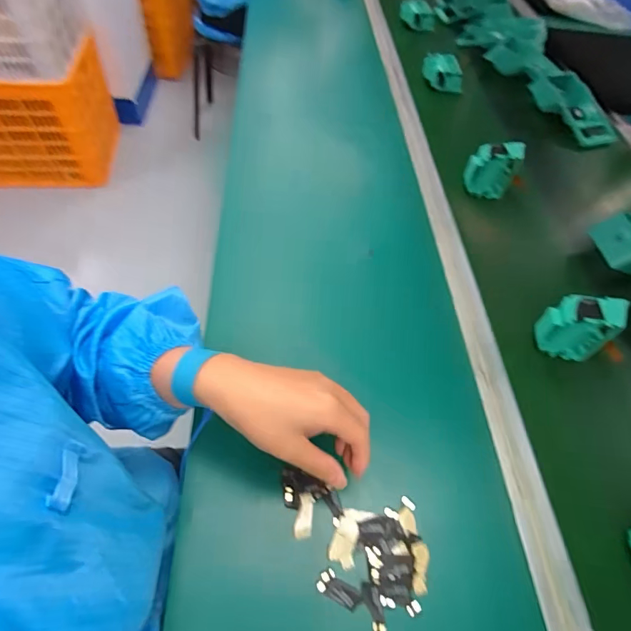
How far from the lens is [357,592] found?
33.1cm

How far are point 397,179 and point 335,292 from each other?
1.953 ft

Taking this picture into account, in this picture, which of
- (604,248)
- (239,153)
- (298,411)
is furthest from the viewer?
(239,153)

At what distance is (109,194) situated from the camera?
6.959ft

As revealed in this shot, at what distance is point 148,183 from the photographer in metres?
2.10

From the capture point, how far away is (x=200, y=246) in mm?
2134

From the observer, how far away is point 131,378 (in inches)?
12.89

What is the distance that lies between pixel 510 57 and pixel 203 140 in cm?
150.0

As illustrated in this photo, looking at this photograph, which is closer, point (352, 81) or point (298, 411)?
point (298, 411)

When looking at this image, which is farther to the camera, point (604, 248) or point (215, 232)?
point (215, 232)

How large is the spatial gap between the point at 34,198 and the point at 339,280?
1.57 m

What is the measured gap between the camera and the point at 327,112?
1577mm

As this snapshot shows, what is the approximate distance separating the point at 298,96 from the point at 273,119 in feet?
0.62

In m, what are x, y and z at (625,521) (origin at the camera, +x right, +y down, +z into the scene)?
(0.297, 0.197, 0.394)

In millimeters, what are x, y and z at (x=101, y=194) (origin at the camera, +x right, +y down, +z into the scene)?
(-1099, -622, 2113)

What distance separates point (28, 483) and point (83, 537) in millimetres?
46

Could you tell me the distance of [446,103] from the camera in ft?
3.27

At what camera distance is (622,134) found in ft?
2.65

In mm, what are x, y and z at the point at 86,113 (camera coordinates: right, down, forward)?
(-868, -762, 1554)

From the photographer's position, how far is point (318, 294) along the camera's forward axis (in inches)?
79.61

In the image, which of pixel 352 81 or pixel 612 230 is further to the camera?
pixel 352 81

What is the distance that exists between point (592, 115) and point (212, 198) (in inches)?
66.47

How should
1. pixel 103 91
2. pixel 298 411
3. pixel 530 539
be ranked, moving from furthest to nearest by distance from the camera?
pixel 103 91 > pixel 530 539 > pixel 298 411
